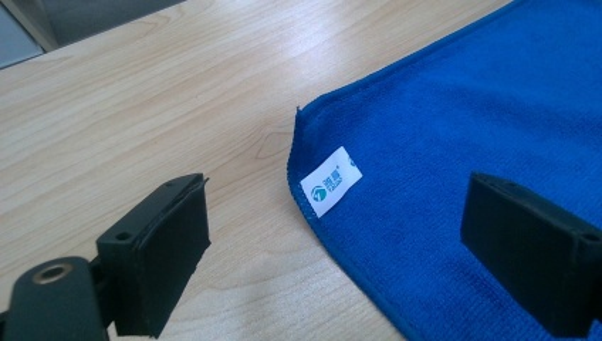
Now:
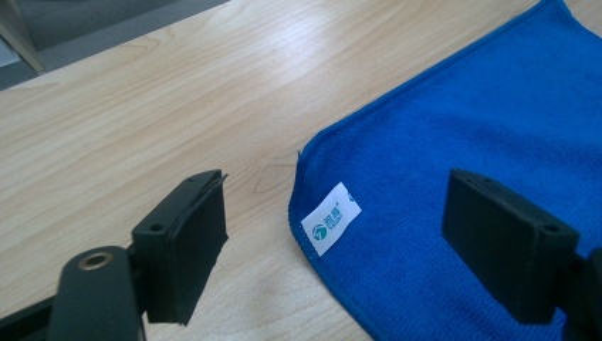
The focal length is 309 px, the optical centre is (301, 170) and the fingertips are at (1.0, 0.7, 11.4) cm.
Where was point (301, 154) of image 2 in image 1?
[301, 110]
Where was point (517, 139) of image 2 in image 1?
[526, 110]
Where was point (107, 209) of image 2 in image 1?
[113, 171]
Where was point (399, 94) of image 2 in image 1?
[405, 65]
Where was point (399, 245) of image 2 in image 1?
[399, 209]
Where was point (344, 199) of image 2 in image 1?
[345, 163]
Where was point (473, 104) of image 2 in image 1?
[481, 76]
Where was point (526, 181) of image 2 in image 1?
[534, 151]
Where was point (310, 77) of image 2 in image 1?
[316, 51]
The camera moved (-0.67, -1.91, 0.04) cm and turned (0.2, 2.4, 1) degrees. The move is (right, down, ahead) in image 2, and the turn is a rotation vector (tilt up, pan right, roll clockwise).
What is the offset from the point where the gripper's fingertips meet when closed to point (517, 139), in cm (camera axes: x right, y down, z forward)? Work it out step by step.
Match in image 1: (526, 110)
Lens distortion: small
Without the rotation = (526, 110) rotated by (-0.2, -2.4, -1) degrees = (506, 109)
Disparity in y = 109 - 139 = -30 px
Pixels from centre = 109 - 170 = -61 px
Depth = (focal length * move down - pixels from centre * move ahead) / disparity = (309 * (-1.91) - (-61) * 0.04) / (-30) = (-590.19 - (-2.44)) / (-30) = -587.75 / (-30) = 19.6 cm
Right of the camera = (x - centre x) * depth / focal length = (517 - 301) * 19.6 / 309 = 13.7 cm
Down from the camera = (y - centre y) * depth / focal length = (139 - 170) * 19.6 / 309 = -2.0 cm
Offset = (right, down, depth) - fingertips = (13.7, -2.0, 19.6) - (1.0, 0.7, 11.4) = (12.7, -2.7, 8.2) cm
Between the fingers? no
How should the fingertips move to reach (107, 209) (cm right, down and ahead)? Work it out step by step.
Match in image 1: (113, 171)
Lens distortion: small
Without the rotation = (113, 171) rotated by (-0.2, -2.4, -1) degrees = (95, 176)
Disparity in y = 176 - 209 = -33 px
Pixels from centre = 176 - 170 = 6 px
Depth = (focal length * move down - pixels from centre * move ahead) / disparity = (309 * (-1.91) - 6 * 0.04) / (-33) = (-590.19 - 0.24) / (-33) = -590.43 / (-33) = 17.9 cm
Right of the camera ~ -11.4 cm
Down from the camera ~ 2.3 cm
Offset = (right, down, depth) - fingertips = (-11.4, 2.3, 17.9) - (1.0, 0.7, 11.4) = (-12.4, 1.6, 6.5) cm
Between the fingers? no
